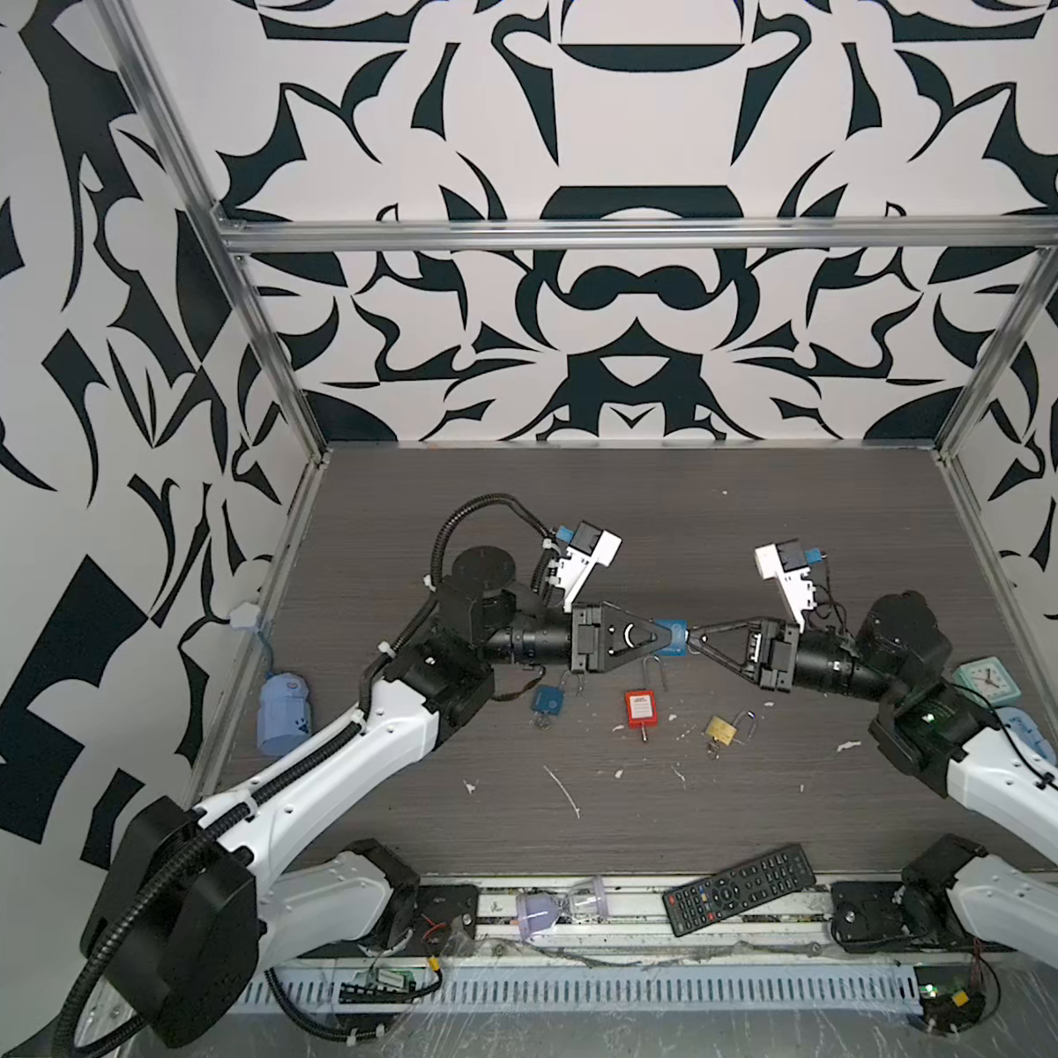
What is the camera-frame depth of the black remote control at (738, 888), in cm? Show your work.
Physical size: about 18.2 cm
Edges: (665, 917), (812, 860)
Size in pixels = sqrt((812 - 665)^2 + (917 - 860)^2) = 158 px
Focal length: about 670 px
Distance from the camera = focal length * physical size / size in pixels = 670 * 18.2 / 158 = 77.2 cm
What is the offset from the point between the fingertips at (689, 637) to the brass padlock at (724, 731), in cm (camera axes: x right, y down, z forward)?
7.6, 16.6, 22.0
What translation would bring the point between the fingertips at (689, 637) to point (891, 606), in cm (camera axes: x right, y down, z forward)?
16.6, -4.4, -9.2
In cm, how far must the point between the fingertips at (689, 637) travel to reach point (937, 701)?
23.2
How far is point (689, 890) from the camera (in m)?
0.770
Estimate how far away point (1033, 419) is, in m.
1.054
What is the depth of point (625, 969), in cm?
72.6
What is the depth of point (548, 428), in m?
1.261
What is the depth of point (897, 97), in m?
0.837
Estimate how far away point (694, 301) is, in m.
1.065
